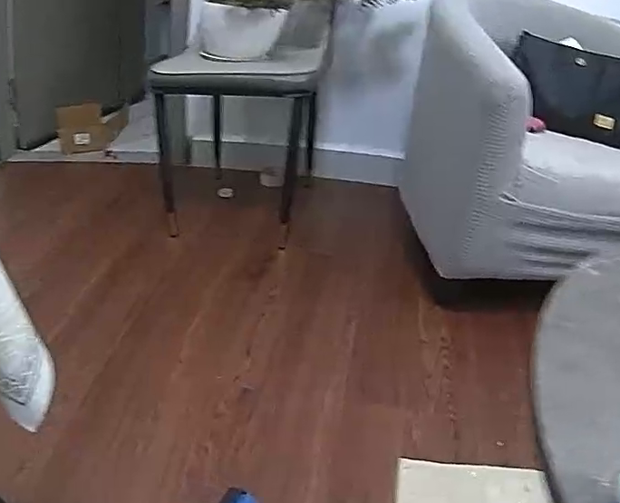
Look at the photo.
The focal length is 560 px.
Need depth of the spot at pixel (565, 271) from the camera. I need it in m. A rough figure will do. approximately 1.09 m
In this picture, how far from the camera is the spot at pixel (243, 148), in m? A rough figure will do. approximately 1.81 m
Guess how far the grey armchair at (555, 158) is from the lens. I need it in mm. approximately 1024 mm
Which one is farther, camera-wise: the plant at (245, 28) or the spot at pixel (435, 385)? the plant at (245, 28)
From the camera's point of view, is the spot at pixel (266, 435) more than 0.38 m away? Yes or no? yes
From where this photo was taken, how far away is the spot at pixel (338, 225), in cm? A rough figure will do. approximately 152 cm
